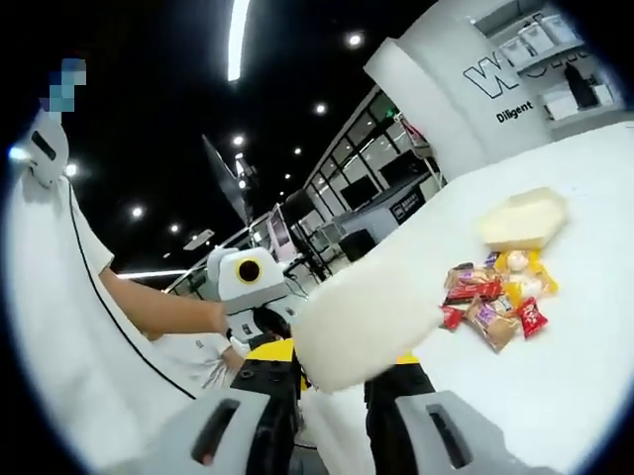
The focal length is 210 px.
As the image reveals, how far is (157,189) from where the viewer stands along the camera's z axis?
8.308 feet

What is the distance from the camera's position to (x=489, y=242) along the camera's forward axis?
0.27m

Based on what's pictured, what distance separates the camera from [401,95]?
2.03 m

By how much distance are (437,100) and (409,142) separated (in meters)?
0.70

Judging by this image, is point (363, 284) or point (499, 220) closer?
point (363, 284)

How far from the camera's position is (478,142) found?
1.69 m

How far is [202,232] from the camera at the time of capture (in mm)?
4506

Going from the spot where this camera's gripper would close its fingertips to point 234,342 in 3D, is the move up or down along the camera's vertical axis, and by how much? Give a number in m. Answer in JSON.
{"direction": "down", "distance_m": 0.031}

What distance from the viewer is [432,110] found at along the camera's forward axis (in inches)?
73.55

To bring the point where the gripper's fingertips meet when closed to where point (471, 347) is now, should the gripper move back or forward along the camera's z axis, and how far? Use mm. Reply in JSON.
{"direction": "forward", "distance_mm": 47}

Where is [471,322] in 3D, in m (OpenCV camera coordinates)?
(0.180, 0.095, 0.208)

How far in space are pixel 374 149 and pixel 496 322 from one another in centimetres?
426.1

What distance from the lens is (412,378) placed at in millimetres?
72

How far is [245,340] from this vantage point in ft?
0.51

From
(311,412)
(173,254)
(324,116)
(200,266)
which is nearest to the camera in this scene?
(311,412)

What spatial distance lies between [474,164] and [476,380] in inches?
102.62

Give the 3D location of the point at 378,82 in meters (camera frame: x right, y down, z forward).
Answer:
(0.676, -2.221, 2.111)

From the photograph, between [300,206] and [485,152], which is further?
[300,206]

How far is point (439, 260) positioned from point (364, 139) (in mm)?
4170

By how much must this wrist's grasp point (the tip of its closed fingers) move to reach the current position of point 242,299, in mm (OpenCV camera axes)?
(-102, 0, 75)

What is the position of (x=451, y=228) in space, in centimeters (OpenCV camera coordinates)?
(33.3, -5.2, 49.8)

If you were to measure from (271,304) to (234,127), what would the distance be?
3.45 metres

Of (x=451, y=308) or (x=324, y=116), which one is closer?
(x=451, y=308)

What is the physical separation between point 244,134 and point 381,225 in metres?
2.69

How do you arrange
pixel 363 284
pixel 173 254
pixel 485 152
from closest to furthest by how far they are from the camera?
pixel 363 284
pixel 485 152
pixel 173 254

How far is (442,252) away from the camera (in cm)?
41.9

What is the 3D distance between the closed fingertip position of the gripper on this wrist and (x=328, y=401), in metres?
0.19
